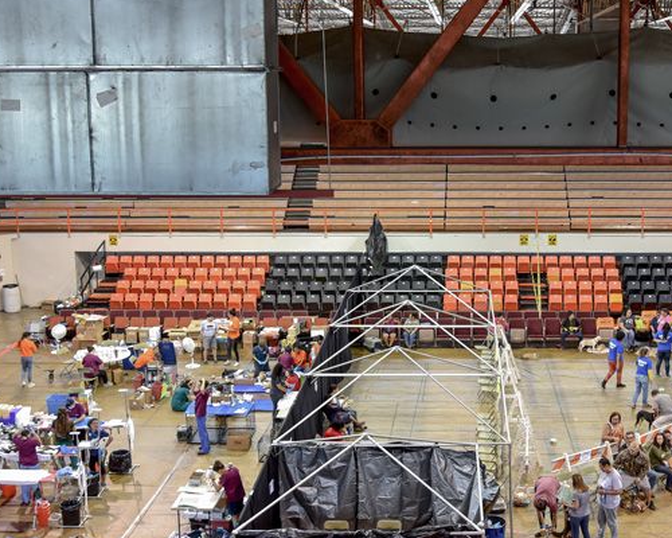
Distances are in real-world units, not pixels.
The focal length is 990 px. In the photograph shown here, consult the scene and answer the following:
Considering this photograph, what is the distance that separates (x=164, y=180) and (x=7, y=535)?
8462 mm

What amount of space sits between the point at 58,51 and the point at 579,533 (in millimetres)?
9628

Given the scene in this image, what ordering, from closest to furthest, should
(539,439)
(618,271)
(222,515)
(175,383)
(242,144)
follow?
(242,144)
(222,515)
(539,439)
(175,383)
(618,271)

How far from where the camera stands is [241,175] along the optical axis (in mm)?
8495

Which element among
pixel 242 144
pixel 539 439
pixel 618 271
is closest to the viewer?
pixel 242 144

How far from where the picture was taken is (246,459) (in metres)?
17.4

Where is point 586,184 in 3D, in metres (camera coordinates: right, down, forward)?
(7.90, -2.65, 30.91)

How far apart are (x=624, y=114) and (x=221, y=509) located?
808cm

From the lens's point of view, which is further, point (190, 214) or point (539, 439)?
point (190, 214)

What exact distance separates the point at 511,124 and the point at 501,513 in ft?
22.3

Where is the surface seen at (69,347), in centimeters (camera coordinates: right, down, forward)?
(-669, 197, 2482)

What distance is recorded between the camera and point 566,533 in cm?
1403

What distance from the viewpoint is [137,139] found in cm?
857

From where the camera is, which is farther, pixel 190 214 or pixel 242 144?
pixel 190 214

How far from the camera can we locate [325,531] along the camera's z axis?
11.2 m

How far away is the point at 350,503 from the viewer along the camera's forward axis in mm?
13411

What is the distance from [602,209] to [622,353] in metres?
8.93

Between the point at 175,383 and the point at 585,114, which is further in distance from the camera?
the point at 175,383

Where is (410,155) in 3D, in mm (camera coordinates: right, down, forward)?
(719, -1096, 9472)

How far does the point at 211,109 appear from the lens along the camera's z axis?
331 inches

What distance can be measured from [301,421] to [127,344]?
10039mm

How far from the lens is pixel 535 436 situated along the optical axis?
18341mm

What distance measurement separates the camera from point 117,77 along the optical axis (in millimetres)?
8411
